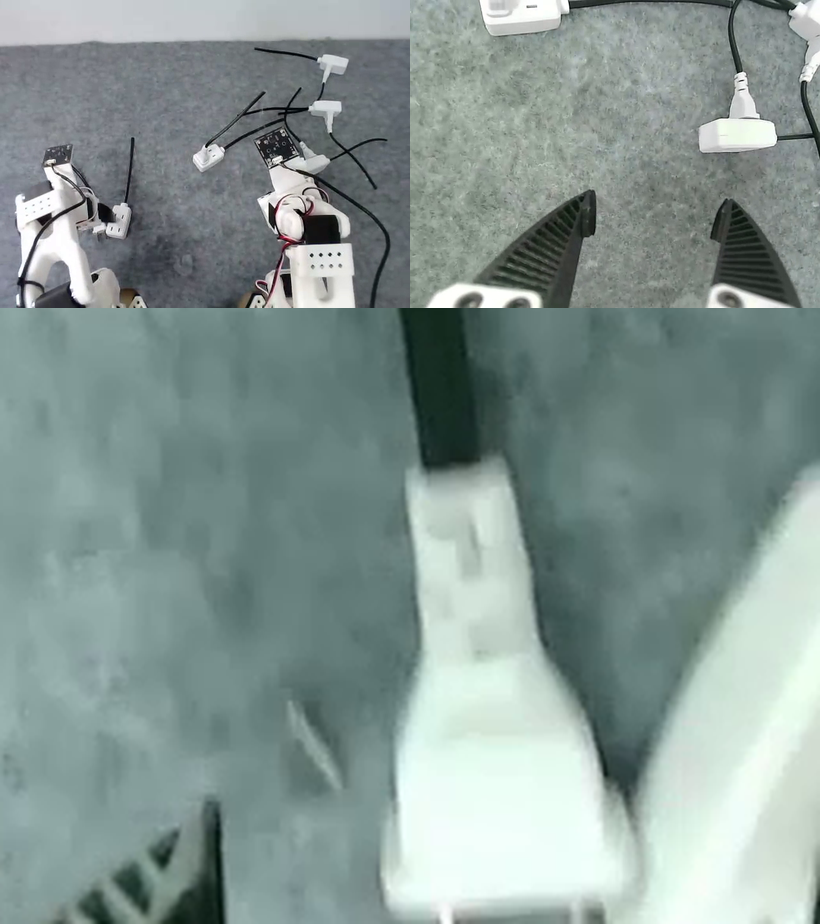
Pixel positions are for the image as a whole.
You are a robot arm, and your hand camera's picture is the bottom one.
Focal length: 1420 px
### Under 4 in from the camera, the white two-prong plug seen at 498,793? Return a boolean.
False

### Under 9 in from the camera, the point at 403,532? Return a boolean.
True

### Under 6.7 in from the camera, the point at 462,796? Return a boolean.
True

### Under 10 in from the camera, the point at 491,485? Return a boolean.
True

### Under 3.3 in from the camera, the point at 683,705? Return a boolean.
False

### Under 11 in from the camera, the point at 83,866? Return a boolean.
True

